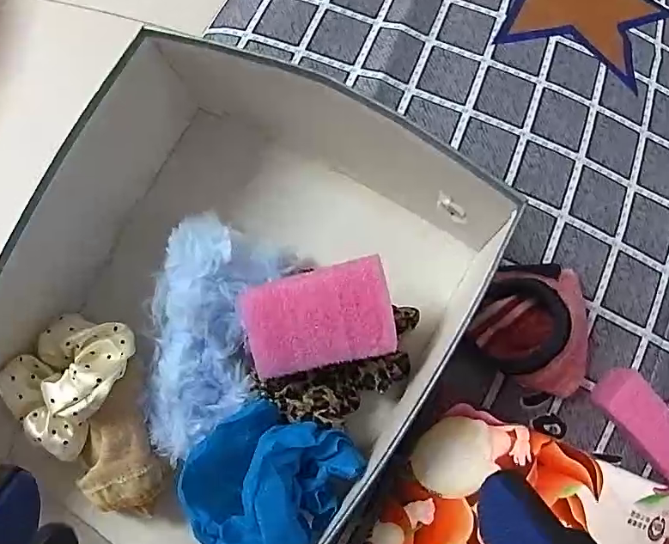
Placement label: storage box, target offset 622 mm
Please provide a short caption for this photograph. Hair accessories in an open box
From where this photo was taken, how far away is the pink foam sponge at <647, 424> in inches? 9 inches.
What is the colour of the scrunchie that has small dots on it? The dotted scrunchie is cream with dark dots.
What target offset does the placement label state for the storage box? 622 mm
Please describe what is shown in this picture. An open box holding several scrunchies, a shell-like object and a spongy block rests on a patterned fabric, with a few other items lying beside it.
